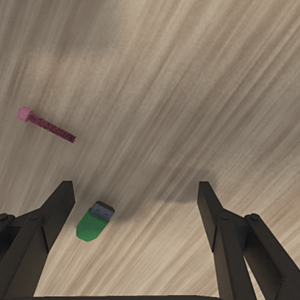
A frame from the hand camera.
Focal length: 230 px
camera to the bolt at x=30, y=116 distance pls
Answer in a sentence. It's about 5.0 inches away.
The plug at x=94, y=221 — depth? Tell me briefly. 6.0 inches from the camera.
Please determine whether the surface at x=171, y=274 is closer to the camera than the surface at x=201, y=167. no
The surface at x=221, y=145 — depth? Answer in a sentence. The surface at x=221, y=145 sits about 5.4 inches away.
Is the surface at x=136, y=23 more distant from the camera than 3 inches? yes
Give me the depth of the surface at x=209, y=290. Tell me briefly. 7.7 inches.
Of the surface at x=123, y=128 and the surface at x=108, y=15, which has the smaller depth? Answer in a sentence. The nearer one is the surface at x=108, y=15.
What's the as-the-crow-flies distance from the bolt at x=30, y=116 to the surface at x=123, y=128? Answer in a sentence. My estimate is 2.0 inches.
